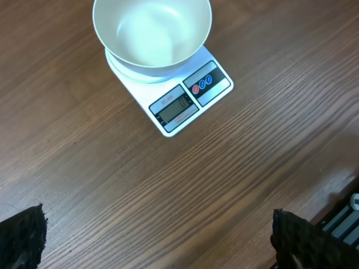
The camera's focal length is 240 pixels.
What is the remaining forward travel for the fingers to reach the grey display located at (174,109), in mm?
About 307 mm
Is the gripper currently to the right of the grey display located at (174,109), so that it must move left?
No
